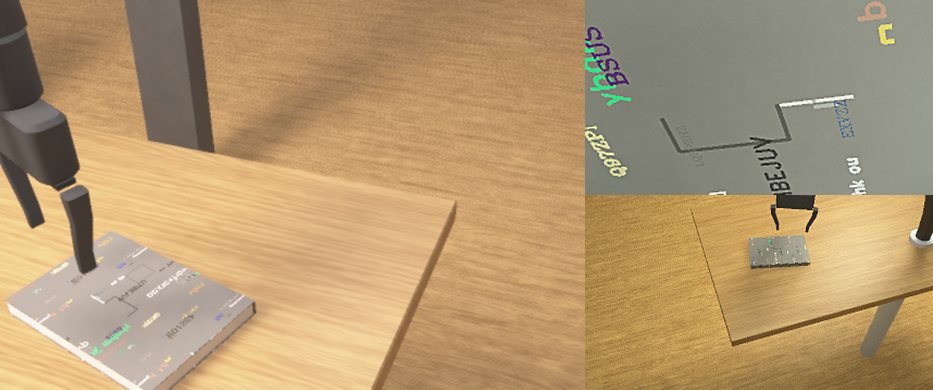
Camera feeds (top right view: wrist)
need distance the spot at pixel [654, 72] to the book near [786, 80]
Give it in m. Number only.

0.034

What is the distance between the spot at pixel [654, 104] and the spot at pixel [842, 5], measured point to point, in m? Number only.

0.060

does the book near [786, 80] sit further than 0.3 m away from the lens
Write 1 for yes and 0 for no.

0

